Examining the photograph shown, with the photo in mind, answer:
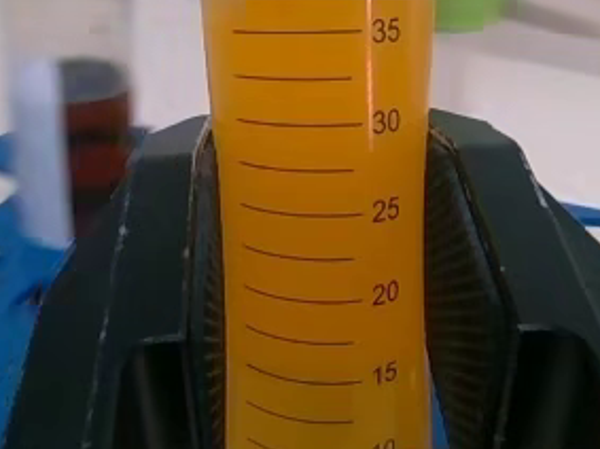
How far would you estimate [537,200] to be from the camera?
79 millimetres

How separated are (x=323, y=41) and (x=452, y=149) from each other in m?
0.019

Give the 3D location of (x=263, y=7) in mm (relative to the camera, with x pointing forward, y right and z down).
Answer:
(83, -4, -22)

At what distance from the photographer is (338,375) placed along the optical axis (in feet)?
0.321

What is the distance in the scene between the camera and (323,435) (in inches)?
4.01

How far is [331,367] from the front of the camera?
9.7cm

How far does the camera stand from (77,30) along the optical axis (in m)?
0.162

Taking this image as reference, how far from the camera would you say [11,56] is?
0.166 metres

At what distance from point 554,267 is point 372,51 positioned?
2.8cm

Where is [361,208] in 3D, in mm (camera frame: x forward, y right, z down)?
(91, 7, -2)

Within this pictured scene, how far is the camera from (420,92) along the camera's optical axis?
3.56 inches

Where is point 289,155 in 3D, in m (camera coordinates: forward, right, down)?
(0.088, -0.001, -0.007)

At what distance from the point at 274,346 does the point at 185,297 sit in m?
0.032

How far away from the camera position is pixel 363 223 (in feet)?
0.299

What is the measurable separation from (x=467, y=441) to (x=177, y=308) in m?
0.029

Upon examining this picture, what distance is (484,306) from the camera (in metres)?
0.070
